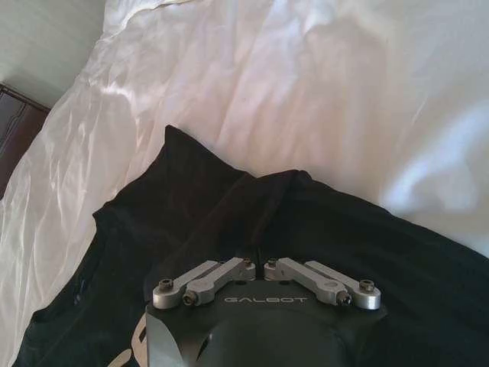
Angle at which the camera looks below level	41 deg
